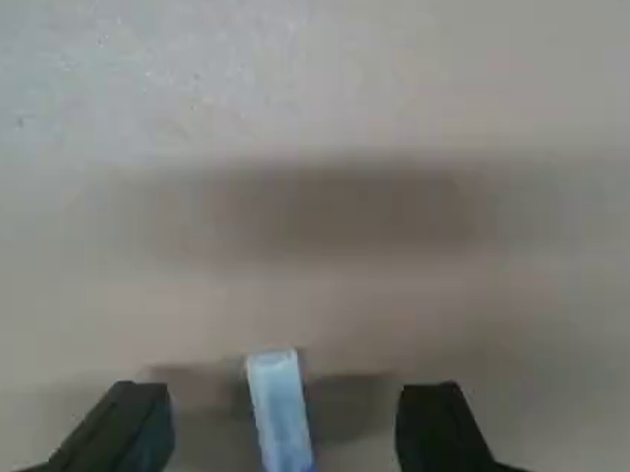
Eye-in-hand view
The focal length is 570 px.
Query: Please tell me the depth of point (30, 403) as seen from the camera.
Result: 17.8 cm
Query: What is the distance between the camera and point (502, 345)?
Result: 17.5 cm
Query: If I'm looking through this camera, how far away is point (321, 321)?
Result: 17.4 cm
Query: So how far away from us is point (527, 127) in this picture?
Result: 16.4 cm
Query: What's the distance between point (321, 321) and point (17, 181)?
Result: 9.8 cm
